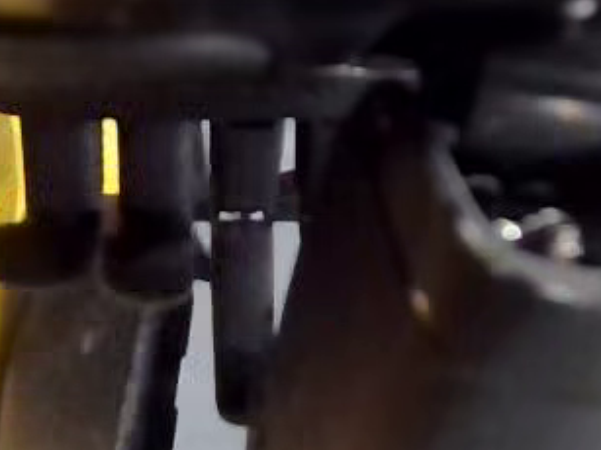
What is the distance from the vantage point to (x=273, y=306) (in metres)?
0.12

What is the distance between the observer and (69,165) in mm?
105

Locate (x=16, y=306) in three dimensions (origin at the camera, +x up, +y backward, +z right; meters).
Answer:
(-0.022, -0.144, -0.075)

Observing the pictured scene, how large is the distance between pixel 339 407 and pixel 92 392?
0.306ft

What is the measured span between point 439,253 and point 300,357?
2.8cm

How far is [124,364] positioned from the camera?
140 mm

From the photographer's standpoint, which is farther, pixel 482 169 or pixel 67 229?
pixel 67 229

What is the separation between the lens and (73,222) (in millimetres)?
106

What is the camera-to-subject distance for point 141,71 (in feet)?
0.17

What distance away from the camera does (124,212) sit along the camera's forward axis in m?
0.11

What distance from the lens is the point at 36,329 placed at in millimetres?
141

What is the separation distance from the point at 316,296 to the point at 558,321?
1.05 inches

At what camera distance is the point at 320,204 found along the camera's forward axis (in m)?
0.07

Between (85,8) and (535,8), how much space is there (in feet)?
0.12

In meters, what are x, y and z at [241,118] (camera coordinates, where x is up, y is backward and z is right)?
(0.013, -0.072, -0.007)

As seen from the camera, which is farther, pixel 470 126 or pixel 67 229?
pixel 67 229

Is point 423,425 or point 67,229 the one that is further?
point 67,229

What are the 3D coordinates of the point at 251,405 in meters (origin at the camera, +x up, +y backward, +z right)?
(-0.038, -0.121, -0.010)

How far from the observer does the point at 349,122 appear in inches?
2.59
